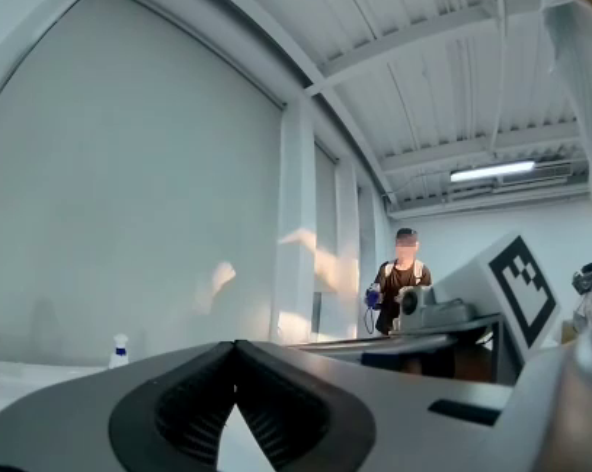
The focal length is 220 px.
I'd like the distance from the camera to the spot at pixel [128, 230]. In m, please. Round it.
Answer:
0.64 metres
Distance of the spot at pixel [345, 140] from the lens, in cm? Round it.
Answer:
245 centimetres
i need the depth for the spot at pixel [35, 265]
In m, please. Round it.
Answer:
0.35 metres
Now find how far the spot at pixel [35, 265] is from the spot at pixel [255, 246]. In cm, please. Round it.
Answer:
103 centimetres
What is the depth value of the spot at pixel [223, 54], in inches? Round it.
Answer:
46 inches
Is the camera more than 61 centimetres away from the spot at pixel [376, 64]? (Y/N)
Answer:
Y
